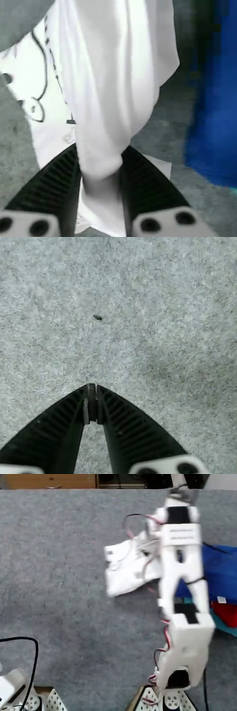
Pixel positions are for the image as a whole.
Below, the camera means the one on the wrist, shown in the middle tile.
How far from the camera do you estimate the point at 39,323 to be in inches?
6.94

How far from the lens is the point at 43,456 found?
0.268 ft

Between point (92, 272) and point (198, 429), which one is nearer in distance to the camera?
point (92, 272)

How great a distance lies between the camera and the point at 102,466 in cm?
20.4

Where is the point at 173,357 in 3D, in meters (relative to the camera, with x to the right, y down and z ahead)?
(0.039, 0.001, 0.183)

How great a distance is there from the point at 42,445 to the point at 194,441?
145 mm

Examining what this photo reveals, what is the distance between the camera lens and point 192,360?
183 mm

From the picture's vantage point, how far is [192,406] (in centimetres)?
19.2

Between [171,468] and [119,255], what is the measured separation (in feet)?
0.446

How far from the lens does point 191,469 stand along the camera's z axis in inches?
3.04

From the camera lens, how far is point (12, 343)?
0.589 ft

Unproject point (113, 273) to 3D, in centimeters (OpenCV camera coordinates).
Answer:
(-0.4, -5.5, 16.9)

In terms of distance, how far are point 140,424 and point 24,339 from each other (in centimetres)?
11.7

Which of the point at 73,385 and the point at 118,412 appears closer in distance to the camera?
the point at 118,412

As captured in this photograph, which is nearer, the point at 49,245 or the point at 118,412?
the point at 118,412

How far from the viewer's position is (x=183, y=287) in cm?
17.2

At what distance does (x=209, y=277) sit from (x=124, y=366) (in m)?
0.083
